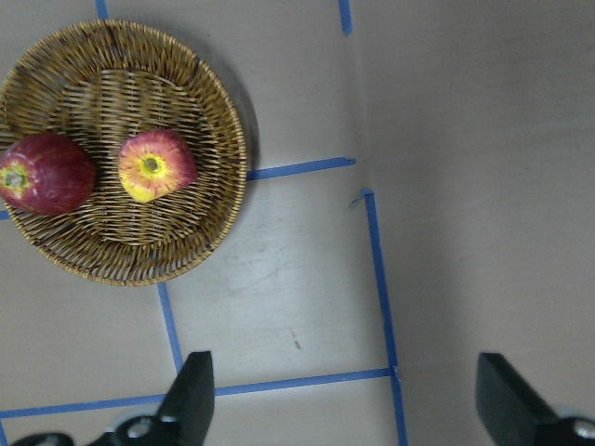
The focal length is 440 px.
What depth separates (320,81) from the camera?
40.3 centimetres

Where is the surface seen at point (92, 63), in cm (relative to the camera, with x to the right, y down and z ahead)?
(-19.3, -14.4, 39.2)

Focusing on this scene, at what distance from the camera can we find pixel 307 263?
44.2cm

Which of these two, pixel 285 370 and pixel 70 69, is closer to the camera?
pixel 70 69

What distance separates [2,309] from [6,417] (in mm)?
136

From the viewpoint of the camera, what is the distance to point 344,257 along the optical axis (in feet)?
1.442

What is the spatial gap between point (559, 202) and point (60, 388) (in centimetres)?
56.5

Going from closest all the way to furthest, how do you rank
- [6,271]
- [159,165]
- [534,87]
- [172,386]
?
[172,386]
[159,165]
[534,87]
[6,271]

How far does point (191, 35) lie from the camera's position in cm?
39.7

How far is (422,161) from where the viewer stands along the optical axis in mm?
416

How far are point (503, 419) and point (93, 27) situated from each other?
0.410m

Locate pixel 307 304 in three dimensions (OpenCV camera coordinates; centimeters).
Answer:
(0.2, 8.5, 45.1)

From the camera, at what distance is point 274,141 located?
41.6 cm

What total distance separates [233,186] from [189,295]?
0.131 meters

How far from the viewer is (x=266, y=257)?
44.2cm

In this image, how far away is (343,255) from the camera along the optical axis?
439 millimetres

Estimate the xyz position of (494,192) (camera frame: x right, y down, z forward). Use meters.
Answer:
(0.183, -0.029, 0.420)

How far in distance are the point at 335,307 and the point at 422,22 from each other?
0.934ft

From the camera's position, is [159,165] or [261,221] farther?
[261,221]

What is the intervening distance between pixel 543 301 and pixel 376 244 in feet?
0.592

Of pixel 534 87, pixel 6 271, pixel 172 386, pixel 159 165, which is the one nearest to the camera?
pixel 172 386

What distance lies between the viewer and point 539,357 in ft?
1.489

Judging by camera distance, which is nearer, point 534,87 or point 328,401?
point 534,87
